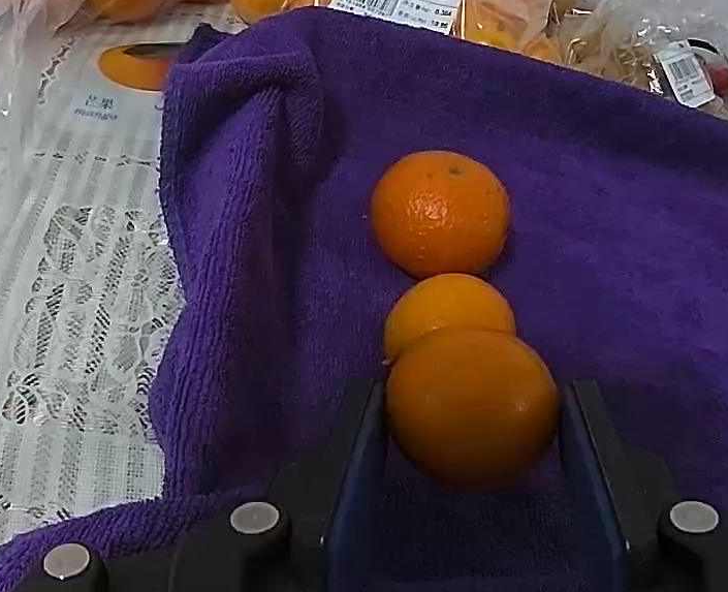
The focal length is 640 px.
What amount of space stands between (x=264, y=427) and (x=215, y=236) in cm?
4.4

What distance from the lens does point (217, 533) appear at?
0.082 m

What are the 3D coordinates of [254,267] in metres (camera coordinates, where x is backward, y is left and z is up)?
(-0.150, 0.026, 0.007)

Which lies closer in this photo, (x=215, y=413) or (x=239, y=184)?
(x=215, y=413)

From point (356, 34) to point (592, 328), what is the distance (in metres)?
0.138

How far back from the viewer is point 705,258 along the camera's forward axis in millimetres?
231

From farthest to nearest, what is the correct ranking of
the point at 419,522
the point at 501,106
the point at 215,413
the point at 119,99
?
the point at 501,106 → the point at 119,99 → the point at 419,522 → the point at 215,413

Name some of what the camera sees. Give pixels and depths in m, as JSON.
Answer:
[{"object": "purple towel", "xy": [690, 243], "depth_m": 0.236}]

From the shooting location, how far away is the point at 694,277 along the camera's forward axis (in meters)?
0.222

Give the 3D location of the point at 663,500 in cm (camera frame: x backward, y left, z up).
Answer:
(-8.1, -4.2, -3.0)

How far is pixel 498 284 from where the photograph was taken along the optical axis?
0.197 meters

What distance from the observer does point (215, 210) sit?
152 mm

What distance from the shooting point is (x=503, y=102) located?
0.790 feet

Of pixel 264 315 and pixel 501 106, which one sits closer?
pixel 264 315

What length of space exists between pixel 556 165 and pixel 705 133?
79mm

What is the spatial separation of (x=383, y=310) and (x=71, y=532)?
10.8 centimetres

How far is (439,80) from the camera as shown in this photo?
0.235 m

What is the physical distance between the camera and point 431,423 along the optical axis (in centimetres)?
11.5
